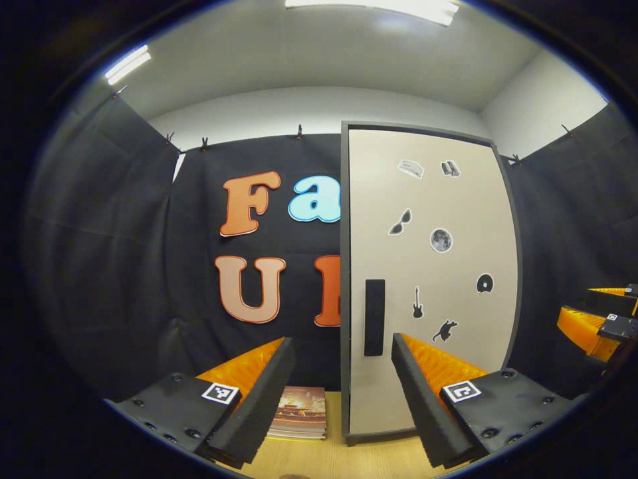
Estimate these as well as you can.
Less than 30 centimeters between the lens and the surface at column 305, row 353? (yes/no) no
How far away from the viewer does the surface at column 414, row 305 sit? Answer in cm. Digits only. 30.7
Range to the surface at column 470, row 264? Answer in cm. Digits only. 29.8
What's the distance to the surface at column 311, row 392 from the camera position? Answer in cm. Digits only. 56.8
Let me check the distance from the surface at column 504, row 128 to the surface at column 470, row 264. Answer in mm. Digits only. 2051
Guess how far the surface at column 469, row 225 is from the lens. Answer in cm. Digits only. 30.9
